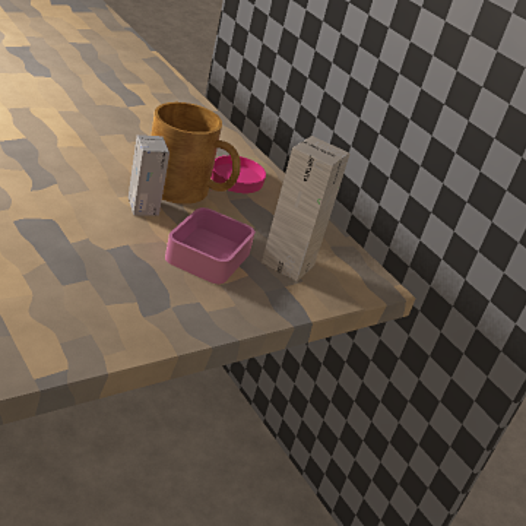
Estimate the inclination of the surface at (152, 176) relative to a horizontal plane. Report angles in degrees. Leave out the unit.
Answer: 90
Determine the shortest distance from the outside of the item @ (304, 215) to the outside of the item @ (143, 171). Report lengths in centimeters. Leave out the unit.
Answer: 14
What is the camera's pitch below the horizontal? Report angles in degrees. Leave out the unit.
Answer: 34
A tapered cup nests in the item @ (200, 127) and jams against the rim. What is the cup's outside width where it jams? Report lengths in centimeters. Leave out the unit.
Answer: 7
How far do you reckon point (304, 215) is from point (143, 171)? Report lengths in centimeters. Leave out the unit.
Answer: 19
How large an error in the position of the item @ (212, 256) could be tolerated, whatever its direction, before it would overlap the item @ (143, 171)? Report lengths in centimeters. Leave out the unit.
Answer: 4
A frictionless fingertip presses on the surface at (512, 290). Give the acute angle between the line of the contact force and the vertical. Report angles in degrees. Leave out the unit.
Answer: 90
